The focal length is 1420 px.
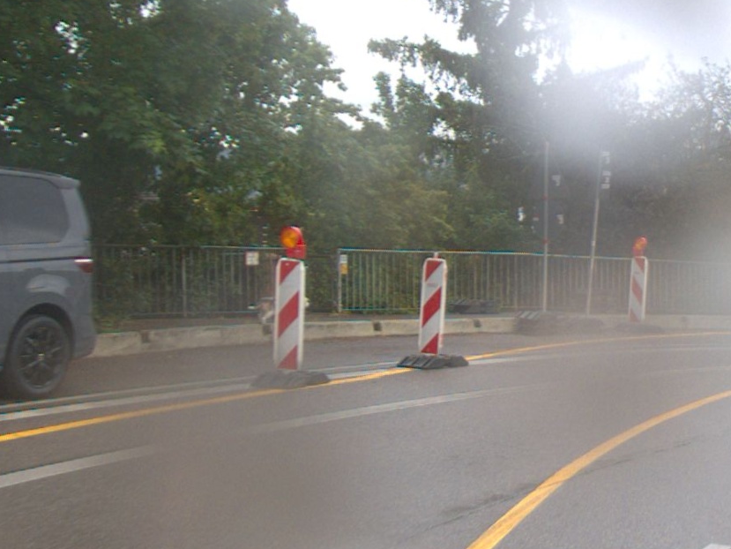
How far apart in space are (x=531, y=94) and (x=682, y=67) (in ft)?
13.9

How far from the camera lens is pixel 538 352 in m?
18.3

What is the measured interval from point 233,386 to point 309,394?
828mm

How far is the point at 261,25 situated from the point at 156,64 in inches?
53.7

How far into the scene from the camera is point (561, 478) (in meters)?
9.19

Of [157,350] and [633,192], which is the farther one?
[633,192]

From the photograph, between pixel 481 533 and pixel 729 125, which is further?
pixel 729 125

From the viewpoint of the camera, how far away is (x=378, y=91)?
3109 cm

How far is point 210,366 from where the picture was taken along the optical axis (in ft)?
51.1

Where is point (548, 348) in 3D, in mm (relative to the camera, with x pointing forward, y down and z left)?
(19136, 955, -2460)

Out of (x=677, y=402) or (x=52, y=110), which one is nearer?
(x=677, y=402)

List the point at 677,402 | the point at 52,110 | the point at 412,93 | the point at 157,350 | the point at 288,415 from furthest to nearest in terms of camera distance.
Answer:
the point at 412,93, the point at 52,110, the point at 157,350, the point at 677,402, the point at 288,415

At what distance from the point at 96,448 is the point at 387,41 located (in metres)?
27.1

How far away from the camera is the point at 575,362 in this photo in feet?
56.5

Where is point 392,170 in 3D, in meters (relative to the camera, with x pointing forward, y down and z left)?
(26.51, -1.84, -0.51)

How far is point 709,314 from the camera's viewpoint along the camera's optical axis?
93.9 feet

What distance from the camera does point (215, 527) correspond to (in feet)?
24.7

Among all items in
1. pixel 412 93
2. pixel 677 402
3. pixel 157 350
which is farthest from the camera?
pixel 412 93

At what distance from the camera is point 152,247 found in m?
20.0

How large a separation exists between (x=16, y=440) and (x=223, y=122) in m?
9.32

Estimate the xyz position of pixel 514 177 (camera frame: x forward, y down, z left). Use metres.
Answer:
(28.98, -1.88, -3.05)

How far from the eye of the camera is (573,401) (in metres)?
13.5

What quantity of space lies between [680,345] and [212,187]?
23.0 feet
